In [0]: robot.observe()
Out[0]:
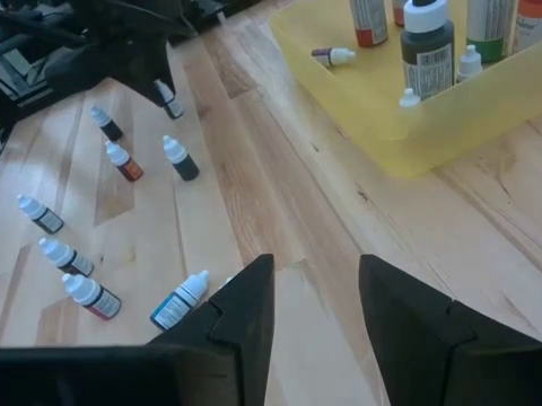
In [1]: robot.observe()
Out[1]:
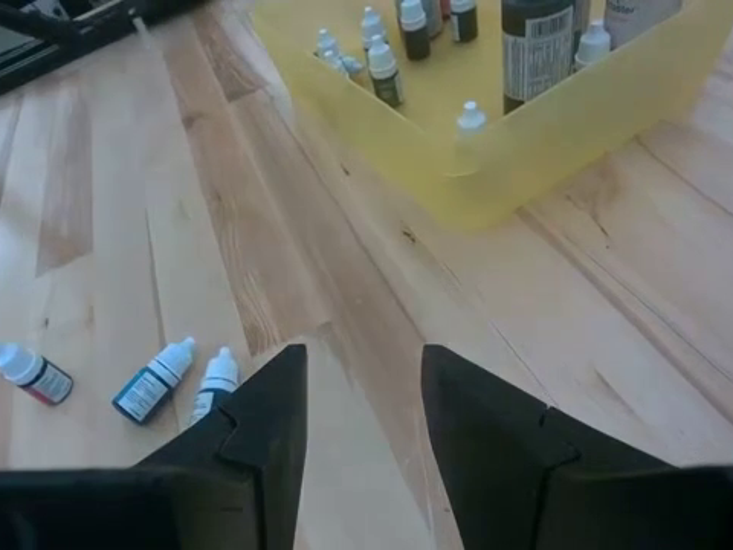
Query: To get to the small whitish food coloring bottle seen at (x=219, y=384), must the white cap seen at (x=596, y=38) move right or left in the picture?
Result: left
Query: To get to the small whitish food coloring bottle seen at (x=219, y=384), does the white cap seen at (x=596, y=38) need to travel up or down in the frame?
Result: down
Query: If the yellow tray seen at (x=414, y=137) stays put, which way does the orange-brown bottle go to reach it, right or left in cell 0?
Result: right
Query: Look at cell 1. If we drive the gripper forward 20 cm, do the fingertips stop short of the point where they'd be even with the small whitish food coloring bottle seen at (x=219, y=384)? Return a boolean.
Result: false
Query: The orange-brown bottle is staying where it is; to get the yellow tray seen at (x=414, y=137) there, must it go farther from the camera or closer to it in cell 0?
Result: farther
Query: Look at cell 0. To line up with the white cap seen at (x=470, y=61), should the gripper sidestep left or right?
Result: right
